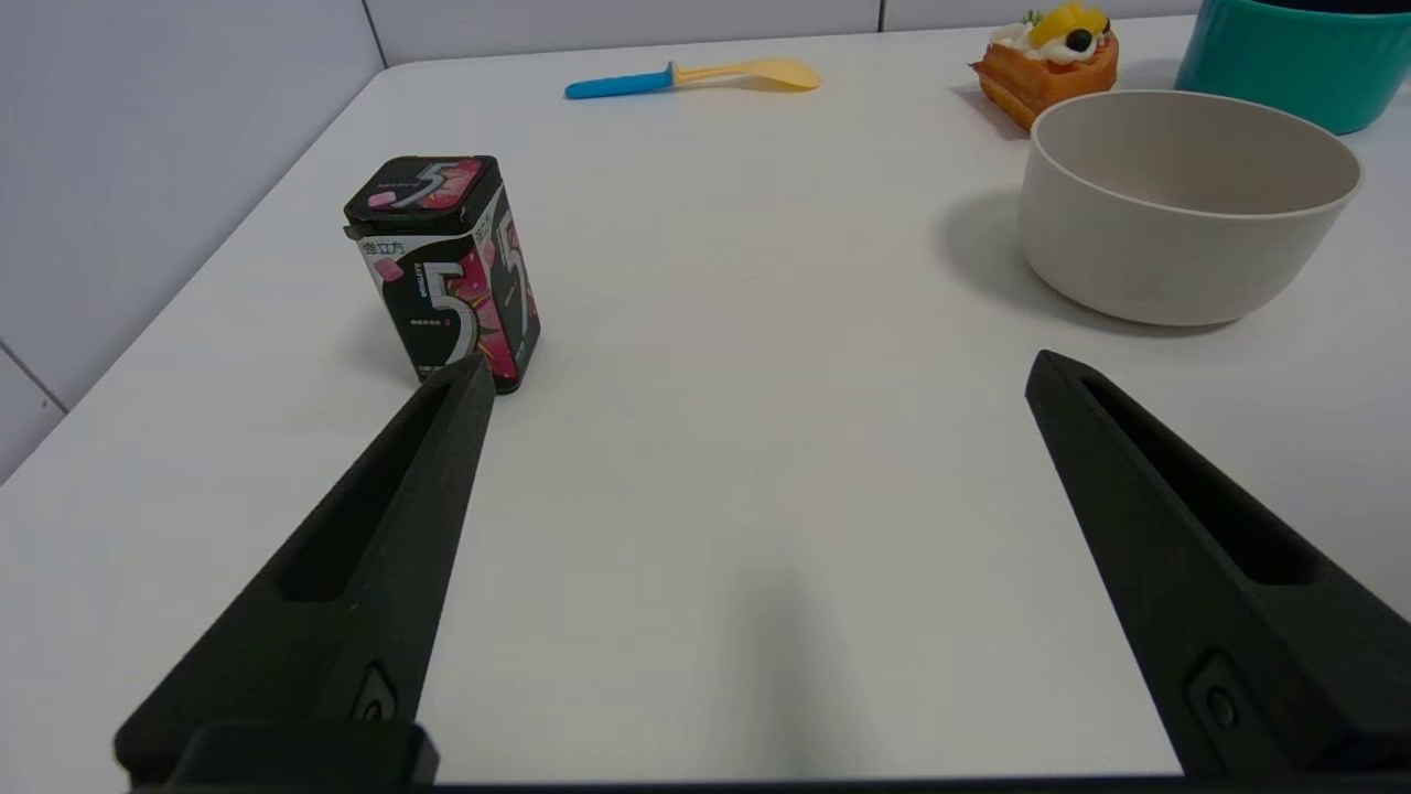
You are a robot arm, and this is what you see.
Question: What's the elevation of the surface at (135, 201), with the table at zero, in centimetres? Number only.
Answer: 4.1

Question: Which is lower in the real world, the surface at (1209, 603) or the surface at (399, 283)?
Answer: surface at (399, 283)

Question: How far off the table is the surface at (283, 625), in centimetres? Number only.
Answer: 11.9

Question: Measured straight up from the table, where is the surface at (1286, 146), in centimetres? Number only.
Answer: 4.9

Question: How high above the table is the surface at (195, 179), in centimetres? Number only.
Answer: 3.1

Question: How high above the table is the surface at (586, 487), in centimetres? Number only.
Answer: 0.0

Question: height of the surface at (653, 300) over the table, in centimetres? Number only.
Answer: 0.0

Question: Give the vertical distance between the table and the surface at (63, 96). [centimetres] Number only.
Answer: 8.8

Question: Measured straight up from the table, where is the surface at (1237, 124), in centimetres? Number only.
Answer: 5.0

